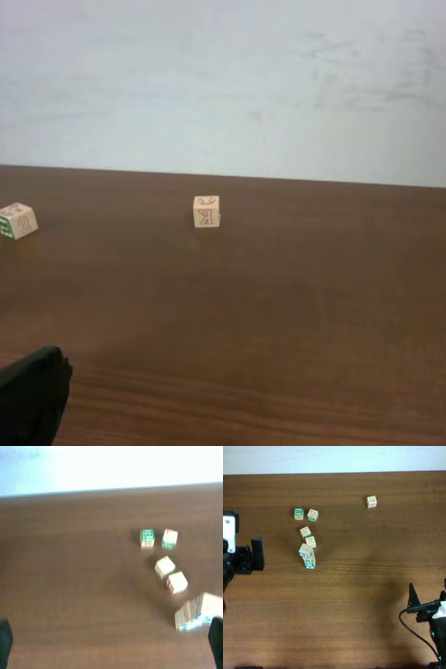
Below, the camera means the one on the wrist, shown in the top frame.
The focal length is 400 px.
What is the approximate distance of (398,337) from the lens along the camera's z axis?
1.070ft

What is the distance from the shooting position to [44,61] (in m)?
0.610

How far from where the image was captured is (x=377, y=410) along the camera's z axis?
0.886 feet

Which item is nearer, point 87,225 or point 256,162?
point 87,225

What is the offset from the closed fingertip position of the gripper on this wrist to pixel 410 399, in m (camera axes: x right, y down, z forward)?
(0.126, 0.091, 0.180)

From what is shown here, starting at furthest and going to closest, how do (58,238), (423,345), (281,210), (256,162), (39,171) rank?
1. (39,171)
2. (256,162)
3. (281,210)
4. (58,238)
5. (423,345)

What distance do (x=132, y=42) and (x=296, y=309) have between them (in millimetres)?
434

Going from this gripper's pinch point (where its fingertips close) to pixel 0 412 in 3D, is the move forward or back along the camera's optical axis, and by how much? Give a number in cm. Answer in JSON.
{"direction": "back", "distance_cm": 2.0}

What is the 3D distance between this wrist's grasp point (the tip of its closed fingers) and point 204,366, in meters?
0.233

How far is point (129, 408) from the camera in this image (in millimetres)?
285

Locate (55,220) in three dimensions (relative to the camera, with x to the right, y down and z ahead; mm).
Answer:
(-213, -4, 533)

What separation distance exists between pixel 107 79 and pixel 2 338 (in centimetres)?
39.7

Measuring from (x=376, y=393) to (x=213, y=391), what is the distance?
118mm

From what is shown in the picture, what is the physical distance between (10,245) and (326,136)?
0.433m

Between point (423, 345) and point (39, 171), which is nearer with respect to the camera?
point (423, 345)

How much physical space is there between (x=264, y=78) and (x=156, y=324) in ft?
1.212

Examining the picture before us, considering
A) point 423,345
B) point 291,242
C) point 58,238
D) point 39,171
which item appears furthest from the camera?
point 39,171

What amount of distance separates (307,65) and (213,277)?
0.319 meters

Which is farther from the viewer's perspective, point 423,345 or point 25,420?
point 423,345

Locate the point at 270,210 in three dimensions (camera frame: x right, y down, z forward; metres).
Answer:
(0.065, -0.017, 0.535)

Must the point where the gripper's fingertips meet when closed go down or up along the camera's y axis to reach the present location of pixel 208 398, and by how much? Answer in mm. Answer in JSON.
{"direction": "down", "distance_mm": 90}

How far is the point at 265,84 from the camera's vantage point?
21.96 inches

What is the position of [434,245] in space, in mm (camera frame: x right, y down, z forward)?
(244, 27, 444)

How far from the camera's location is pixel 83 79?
61.1cm

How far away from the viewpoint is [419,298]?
0.368m

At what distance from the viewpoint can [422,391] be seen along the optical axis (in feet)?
0.915

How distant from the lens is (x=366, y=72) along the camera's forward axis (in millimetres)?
522
